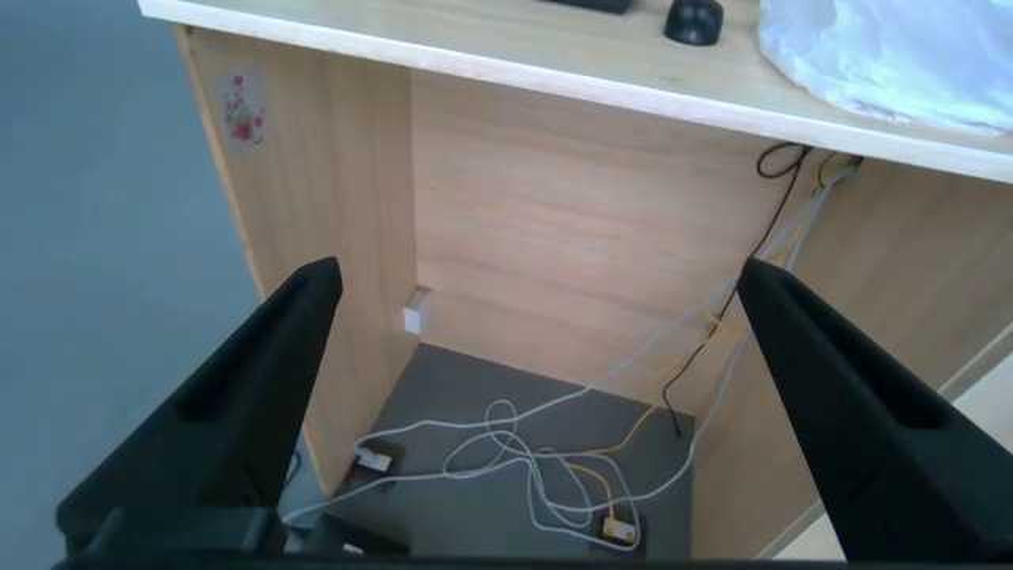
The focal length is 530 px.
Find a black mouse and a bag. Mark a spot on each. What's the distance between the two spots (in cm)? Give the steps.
Black mouse: pixel (687, 34), depth ~ 46.6 cm
Bag: pixel (906, 60), depth ~ 37.8 cm
Difference in the image plane ~ 14.1 cm
Depth difference = 46.6 - 37.8 = 8.8 cm
Straight-line distance = sqrt(difference in the image plane**2 + depth difference**2) = sqrt(14.1**2 + 8.8**2) = 16.6 cm
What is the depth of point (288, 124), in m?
0.63
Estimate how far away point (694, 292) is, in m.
1.05
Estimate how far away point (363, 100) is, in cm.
77.3
